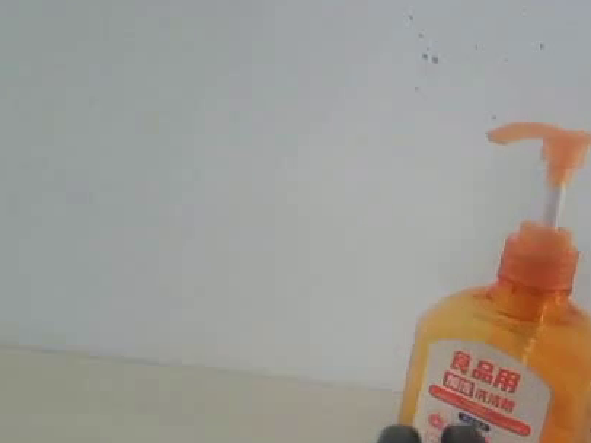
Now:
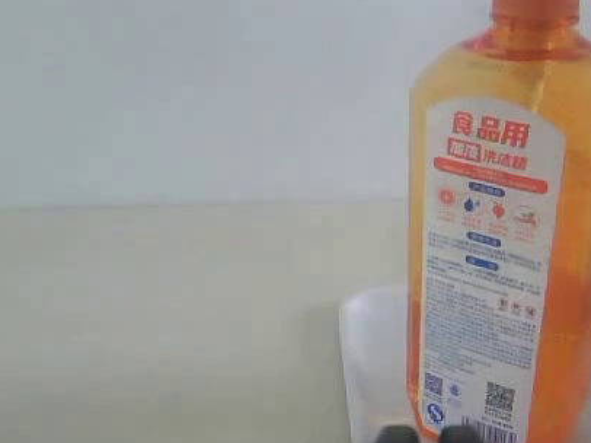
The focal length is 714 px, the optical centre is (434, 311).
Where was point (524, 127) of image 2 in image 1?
[515, 376]
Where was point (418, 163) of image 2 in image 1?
[414, 387]
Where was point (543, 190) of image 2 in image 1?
[526, 432]
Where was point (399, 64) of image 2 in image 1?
[402, 274]
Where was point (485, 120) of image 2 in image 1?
[481, 363]
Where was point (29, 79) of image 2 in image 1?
[60, 235]
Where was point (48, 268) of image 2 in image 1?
[28, 414]
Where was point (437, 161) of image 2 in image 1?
[432, 388]
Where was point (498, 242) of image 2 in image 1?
out of view
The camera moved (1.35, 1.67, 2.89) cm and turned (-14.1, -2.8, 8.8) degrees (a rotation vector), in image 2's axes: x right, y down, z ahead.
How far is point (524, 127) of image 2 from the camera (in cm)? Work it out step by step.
Match in image 1: (515, 376)
Lens distortion: small
With the camera's turn undone = (515, 376) rotated by (14.1, 2.8, -8.8) degrees = (547, 183)
Parallax in y = 183 - 127 = 56 px
Pixels from centre = 183 - 311 = -128 px
Depth = (focal length × move down - pixels from centre × move ahead) / parallax = (714 × 1.67 - (-128) × 2.89) / 56 = (1192.38 - (-369.92)) / 56 = 1562.3 / 56 = 27.9 cm
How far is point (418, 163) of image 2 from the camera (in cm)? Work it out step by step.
Match in image 1: (414, 387)
Lens distortion: small
With the camera's turn undone = (414, 387) rotated by (14.1, 2.8, -8.8) degrees = (447, 210)
Parallax in y = 210 - 163 = 47 px
Pixels from centre = 210 - 311 = -101 px
Depth = (focal length × move down - pixels from centre × move ahead) / parallax = (714 × 1.67 - (-101) × 2.89) / 47 = (1192.38 - (-291.89)) / 47 = 1484.27 / 47 = 31.6 cm
